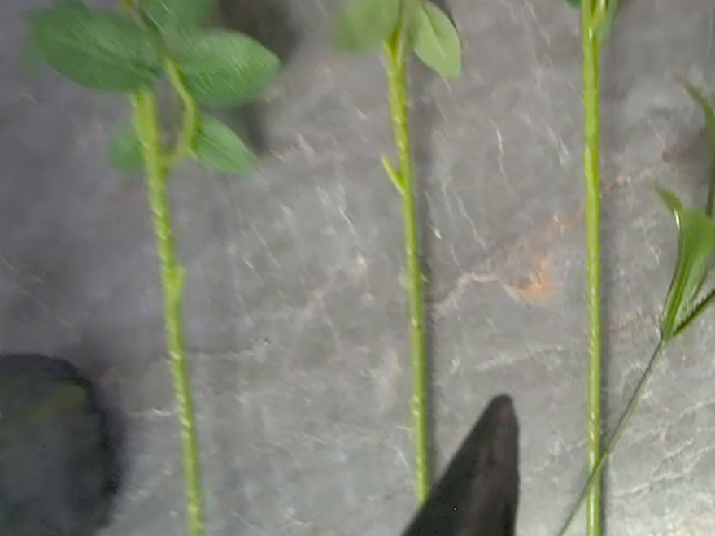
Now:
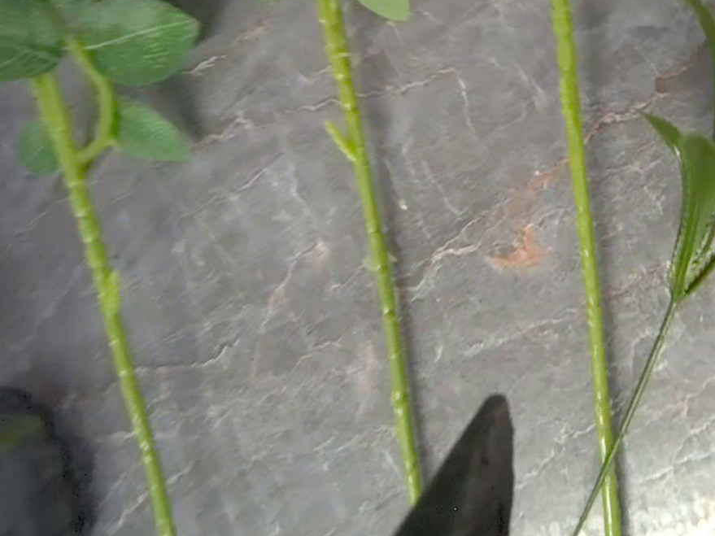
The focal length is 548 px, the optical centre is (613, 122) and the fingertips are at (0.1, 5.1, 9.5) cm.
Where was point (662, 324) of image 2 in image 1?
[651, 359]
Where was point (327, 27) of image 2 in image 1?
[392, 78]
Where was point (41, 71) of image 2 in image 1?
[141, 86]
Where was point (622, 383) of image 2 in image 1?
[612, 406]
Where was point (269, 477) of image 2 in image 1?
[289, 462]
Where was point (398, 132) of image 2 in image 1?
[440, 171]
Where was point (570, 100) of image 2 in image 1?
[591, 163]
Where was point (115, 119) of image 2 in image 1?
[196, 133]
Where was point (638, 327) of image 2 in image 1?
[629, 359]
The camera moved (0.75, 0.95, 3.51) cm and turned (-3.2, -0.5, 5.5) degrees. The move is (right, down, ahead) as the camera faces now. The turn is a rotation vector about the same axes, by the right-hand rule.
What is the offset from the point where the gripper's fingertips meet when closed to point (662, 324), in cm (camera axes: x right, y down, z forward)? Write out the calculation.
Same point in image 1: (651, 359)
Lens distortion: small, but non-square pixels can throw off triangulation
Estimated depth ≈ 16.0 cm
Right of the camera ≈ 1.4 cm
Down from the camera ≈ 5.5 cm
Offset = (right, down, depth) - fingertips = (1.4, 5.5, 16.0) - (0.1, 5.1, 9.5) = (1.3, 0.4, 6.5) cm
Would the fingertips close on that exact spot? no
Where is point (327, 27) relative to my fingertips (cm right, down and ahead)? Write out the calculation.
Same point in image 1: (392, 78)
Lens distortion: small
Corrected for the turn = (392, 78) rotated by (3.2, 0.5, -5.5) degrees = (392, 69)
Parallax in x = 392 - 327 = 65 px
Pixels from centre = 392 - 613 = -221 px
Depth = (focal length * move right - pixels from centre * move ahead) / parallax = (548 * 0.75 - (-221) * 3.51) / 65 = (411 - (-775.71)) / 65 = 1186.71 / 65 = 18.3 cm
Right of the camera ≈ -9.6 cm
Down from the camera ≈ -3.0 cm
Offset = (right, down, depth) - fingertips = (-9.6, -3.0, 18.3) - (0.1, 5.1, 9.5) = (-9.7, -8.1, 8.8) cm
Would the fingertips close on that exact spot? no
